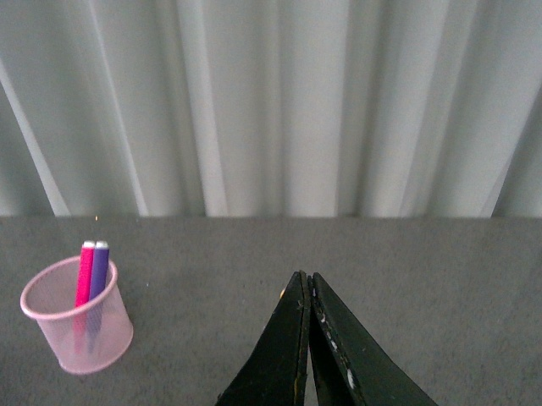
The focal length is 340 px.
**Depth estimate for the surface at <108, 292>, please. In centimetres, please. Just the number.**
34.0

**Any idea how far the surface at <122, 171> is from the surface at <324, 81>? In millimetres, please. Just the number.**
398

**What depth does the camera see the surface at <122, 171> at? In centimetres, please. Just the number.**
62.9

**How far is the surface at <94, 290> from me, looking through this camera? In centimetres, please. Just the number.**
35.1

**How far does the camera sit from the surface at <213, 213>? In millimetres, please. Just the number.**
655

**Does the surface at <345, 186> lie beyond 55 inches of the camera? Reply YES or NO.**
NO

